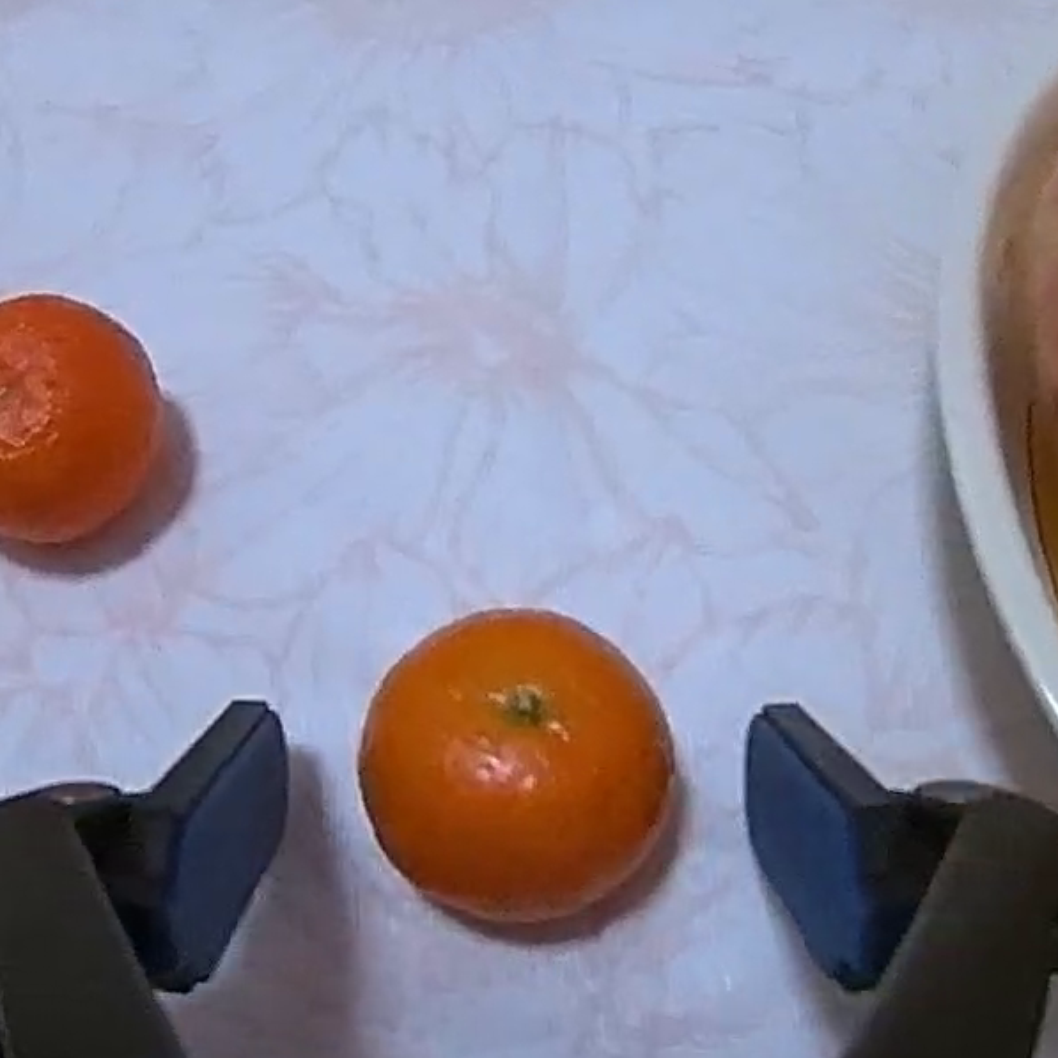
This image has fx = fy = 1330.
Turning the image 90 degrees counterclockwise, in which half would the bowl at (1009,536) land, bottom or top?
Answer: top
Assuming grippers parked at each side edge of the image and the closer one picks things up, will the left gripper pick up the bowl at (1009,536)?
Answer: no
